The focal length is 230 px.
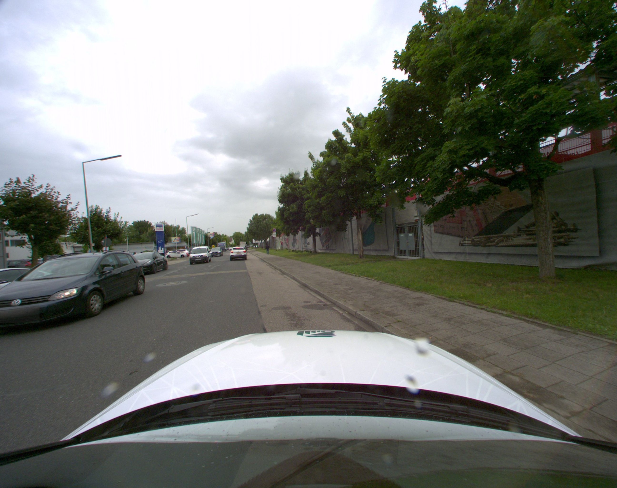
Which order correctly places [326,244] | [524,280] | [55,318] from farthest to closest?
[326,244] → [524,280] → [55,318]

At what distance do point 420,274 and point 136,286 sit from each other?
9.60 meters

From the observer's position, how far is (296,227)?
75.5 feet

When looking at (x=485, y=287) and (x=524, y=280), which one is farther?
(x=524, y=280)

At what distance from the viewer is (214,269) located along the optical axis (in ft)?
53.6

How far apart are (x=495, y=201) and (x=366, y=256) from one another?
8.54 meters

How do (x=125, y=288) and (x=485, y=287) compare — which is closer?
(x=485, y=287)

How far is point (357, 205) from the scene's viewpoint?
1439 cm

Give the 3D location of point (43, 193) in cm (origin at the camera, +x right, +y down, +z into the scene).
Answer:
(-1754, -317, 1506)

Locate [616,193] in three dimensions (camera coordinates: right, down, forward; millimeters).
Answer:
(8188, -1317, 6231)

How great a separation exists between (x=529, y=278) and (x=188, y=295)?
10.0 meters

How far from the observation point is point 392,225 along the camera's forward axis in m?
15.4

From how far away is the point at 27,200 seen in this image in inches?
530

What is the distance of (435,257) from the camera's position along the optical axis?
12109 mm

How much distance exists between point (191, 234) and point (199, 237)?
4646 millimetres

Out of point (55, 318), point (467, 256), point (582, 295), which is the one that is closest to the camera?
point (582, 295)

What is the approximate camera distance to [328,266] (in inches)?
512

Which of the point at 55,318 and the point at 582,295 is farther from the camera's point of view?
the point at 55,318

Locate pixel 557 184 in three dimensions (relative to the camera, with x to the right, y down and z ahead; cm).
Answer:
(774, -182, 732)

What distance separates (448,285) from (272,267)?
1263cm

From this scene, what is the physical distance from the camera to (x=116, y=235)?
24.4m

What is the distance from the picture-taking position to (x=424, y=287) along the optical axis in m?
6.27

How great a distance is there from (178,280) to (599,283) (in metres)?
14.6
